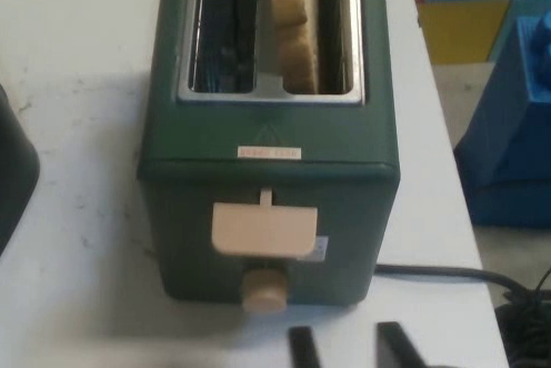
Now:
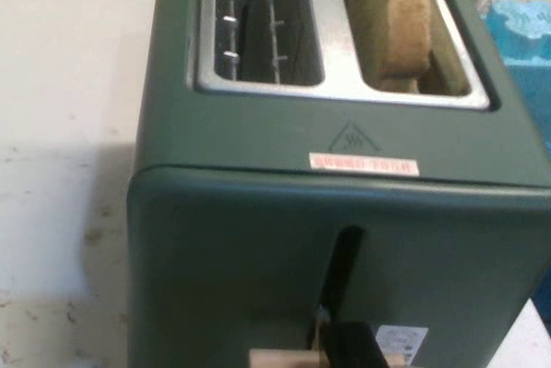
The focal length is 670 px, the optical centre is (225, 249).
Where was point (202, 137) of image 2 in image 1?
[177, 138]
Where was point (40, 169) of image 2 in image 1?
[99, 98]
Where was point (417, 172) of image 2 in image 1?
[300, 157]
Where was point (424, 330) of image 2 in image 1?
[326, 238]
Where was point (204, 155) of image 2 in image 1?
[178, 151]
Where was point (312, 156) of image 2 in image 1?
[239, 148]
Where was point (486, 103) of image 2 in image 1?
[358, 99]
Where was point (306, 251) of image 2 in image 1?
[241, 200]
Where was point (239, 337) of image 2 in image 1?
hidden
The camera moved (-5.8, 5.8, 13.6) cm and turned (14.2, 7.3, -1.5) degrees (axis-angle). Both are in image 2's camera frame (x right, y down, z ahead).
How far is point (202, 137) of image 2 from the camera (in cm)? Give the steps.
Same point in image 1: (177, 138)
Lens distortion: small
Without the rotation = (177, 138) rotated by (-14.2, -7.3, 1.5) degrees = (91, 303)
Shift in y = 303 - 137 = 166 px
Pixels from centre = 303 - 249 = 54 px
Depth = (focal length * move down - pixels from centre * move ahead) / shift = (670 * 5.8 - 54 * 13.6) / 166 = (3886 - 734.4) / 166 = 3151.6 / 166 = 19.0 cm
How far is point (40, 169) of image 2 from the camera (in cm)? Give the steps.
Same point in image 1: (99, 98)
Lens distortion: small
Without the rotation = (99, 98) rotated by (-14.2, -7.3, 1.5) degrees = (14, 260)
Shift in y = 260 - 169 = 91 px
Pixels from centre = 260 - 249 = 11 px
Depth = (focal length * move down - pixels from centre * move ahead) / shift = (670 * 5.8 - 11 * 13.6) / 91 = (3886 - 149.6) / 91 = 3736.4 / 91 = 41.1 cm
